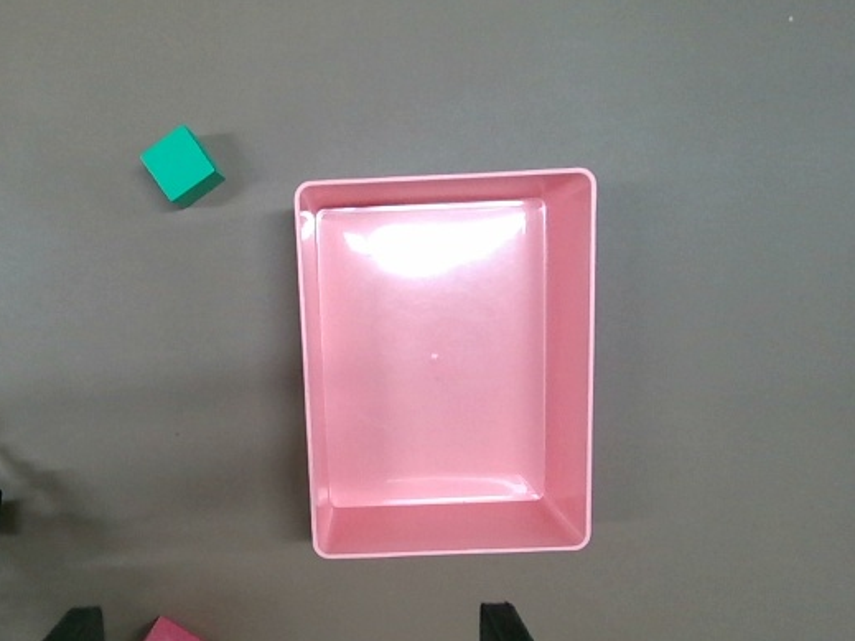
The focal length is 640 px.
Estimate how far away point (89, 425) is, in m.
0.650
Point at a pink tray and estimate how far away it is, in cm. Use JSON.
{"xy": [447, 287], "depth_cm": 61.6}
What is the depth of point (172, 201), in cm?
56.6
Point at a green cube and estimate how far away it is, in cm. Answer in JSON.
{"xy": [178, 163], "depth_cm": 55.6}
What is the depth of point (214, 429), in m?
0.646
